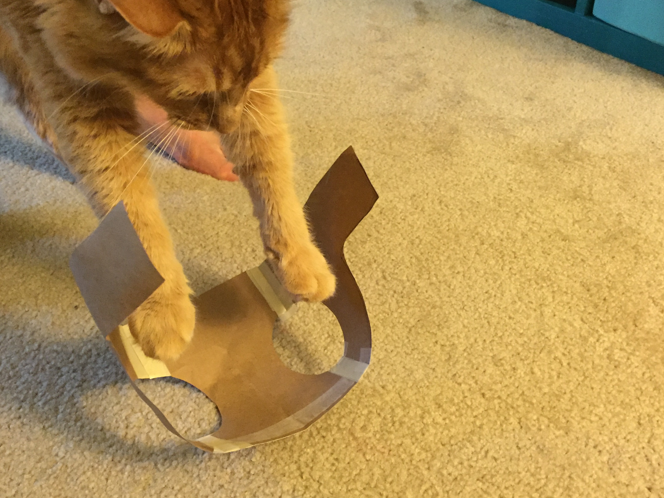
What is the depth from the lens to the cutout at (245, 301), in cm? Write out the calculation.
Edges: (72, 272), (378, 195)
True size parallel to the image plane ~ 22.4 cm
Size in the image = sqrt((378 - 72)**2 + (272 - 195)**2) = 316 px
Focal length ~ 720 px
Depth = focal length * true size / size in the image = 720 * 22.4 / 316 = 51.0 cm
